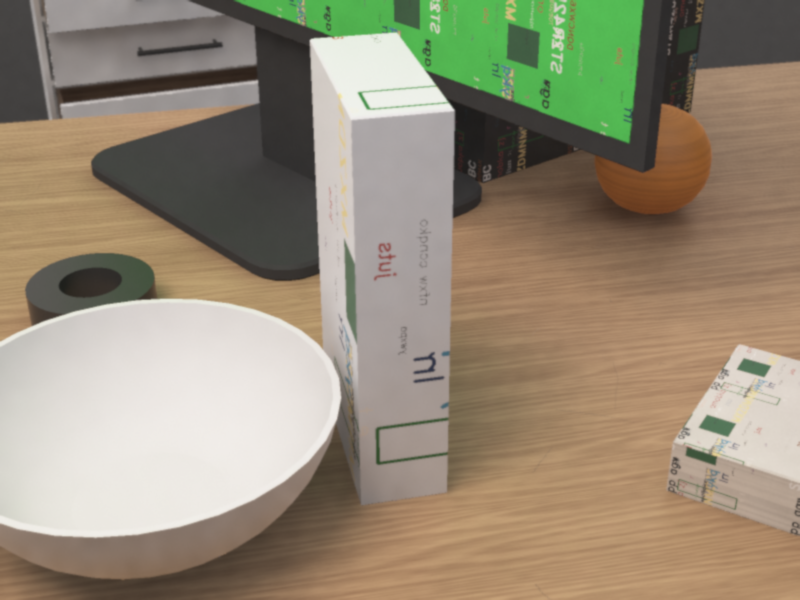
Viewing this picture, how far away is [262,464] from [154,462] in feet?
0.158

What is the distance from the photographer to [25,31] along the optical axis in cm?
356.6

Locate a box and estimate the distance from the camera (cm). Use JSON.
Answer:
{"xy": [385, 258], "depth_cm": 43.3}

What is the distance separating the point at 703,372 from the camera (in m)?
0.573

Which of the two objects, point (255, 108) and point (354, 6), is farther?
point (255, 108)

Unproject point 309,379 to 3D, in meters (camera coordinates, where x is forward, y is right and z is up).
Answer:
(0.496, -0.038, -0.033)

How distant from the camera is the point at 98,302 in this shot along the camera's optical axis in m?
0.595

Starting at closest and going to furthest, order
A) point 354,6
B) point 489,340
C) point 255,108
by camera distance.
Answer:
1. point 489,340
2. point 354,6
3. point 255,108

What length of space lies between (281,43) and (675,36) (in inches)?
11.15

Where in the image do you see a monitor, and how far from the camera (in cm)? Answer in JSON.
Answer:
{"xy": [470, 55], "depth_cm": 58.4}

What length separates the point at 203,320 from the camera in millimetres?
527

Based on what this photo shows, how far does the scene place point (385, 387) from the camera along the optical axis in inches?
18.15

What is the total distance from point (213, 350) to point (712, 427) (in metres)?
0.217

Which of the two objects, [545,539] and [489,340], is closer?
[545,539]

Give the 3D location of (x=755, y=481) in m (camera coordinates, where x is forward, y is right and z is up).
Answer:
(0.470, 0.140, -0.072)

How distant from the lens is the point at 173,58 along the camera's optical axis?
2.408 metres

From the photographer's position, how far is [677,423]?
1.762ft

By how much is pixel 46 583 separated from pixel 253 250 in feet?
0.842

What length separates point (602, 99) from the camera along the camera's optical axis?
53.0cm
